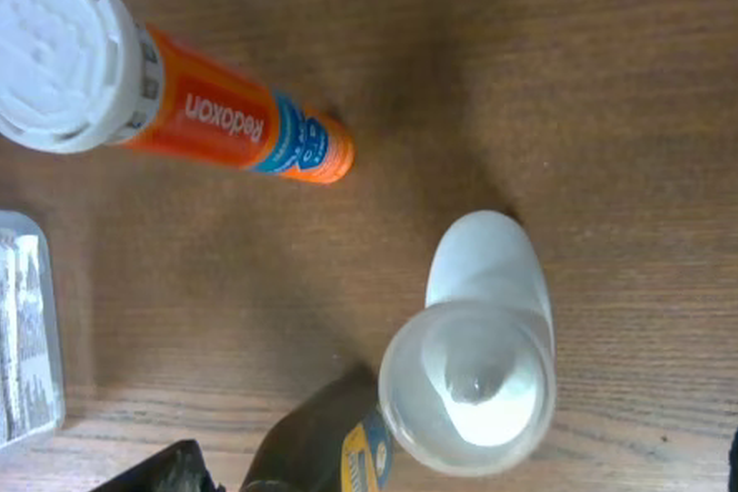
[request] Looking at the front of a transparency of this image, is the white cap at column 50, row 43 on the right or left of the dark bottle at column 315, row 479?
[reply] left
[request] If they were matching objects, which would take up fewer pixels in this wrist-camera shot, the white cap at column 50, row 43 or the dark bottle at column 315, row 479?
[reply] the dark bottle
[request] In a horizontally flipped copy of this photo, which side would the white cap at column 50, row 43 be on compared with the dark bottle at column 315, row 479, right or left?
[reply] right
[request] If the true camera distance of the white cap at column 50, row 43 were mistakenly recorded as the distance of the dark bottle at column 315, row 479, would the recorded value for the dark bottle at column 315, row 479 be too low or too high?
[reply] too low
